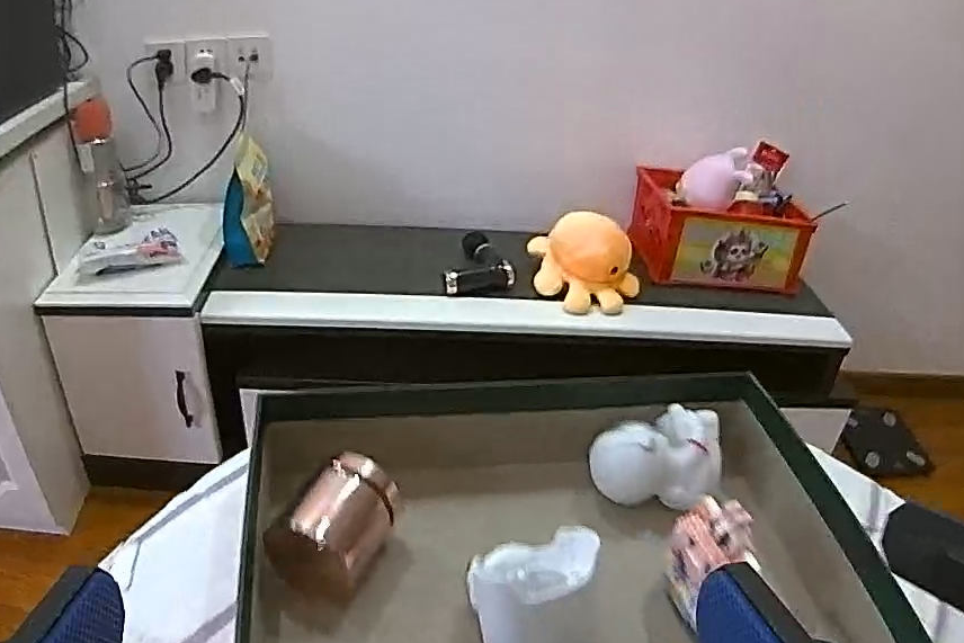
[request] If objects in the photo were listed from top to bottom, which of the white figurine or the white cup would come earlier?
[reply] the white figurine
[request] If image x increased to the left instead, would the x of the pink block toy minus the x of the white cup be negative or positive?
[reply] negative
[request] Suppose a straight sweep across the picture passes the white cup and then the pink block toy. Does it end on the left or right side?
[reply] right
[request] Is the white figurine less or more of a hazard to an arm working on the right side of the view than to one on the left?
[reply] more
